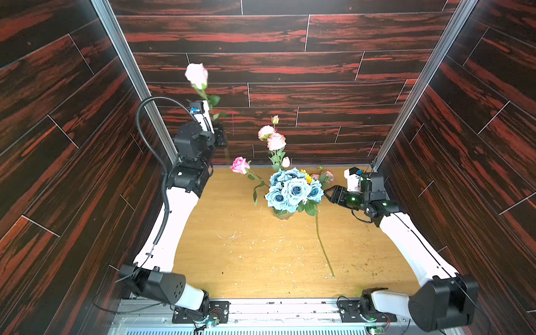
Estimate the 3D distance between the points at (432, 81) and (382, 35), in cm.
31.2
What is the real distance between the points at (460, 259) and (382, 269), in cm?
25.4
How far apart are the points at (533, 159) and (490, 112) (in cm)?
18.0
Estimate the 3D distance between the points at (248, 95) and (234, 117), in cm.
13.3
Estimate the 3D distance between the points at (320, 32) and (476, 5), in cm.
49.0
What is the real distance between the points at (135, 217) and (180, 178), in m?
0.541
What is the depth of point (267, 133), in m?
0.835
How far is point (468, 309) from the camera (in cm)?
40.7
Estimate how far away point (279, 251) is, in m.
0.906
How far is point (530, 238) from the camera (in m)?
0.521
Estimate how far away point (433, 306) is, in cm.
40.5
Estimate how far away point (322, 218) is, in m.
1.006
